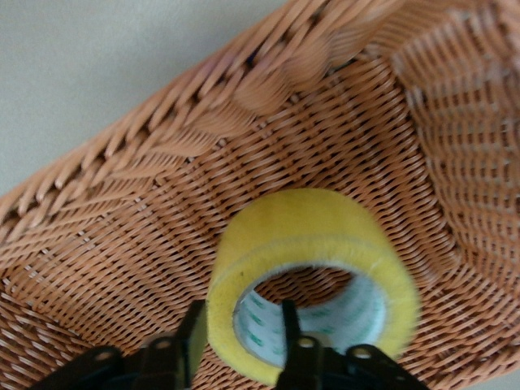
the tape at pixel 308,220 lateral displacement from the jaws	Right 3 cm
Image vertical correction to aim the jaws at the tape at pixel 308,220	Up
